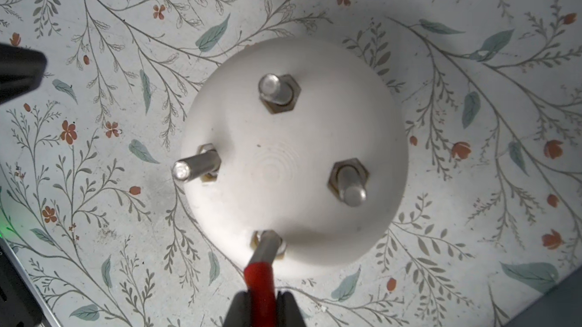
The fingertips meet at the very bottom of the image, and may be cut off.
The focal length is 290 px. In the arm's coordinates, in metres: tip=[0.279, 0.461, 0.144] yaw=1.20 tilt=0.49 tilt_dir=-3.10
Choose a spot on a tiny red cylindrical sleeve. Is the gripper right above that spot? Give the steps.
Tiny red cylindrical sleeve: pixel (257, 279)
Where the gripper would land: (268, 308)
Gap right in the picture ≈ -0.001 m
Gap up in the picture ≈ 0.014 m
Picture right, in the arm's axes = (cos(yaw), sin(yaw)) = (cos(1.20), sin(1.20)) = (0.362, 0.932)
Picture up, in the arm's axes = (-sin(yaw), cos(yaw)) = (-0.932, 0.362)
Move = gap right · picture right + gap up · picture up = -0.001 · (0.362, 0.932) + 0.014 · (-0.932, 0.362) = (-0.013, 0.004) m
Goal = tip + move = (0.279, 0.461) + (-0.013, 0.004) = (0.266, 0.465) m
Length of the move = √((-0.013)² + 0.004²) = 0.014 m
Lined up (within 0.02 m)? 0.014 < 0.02, so yes
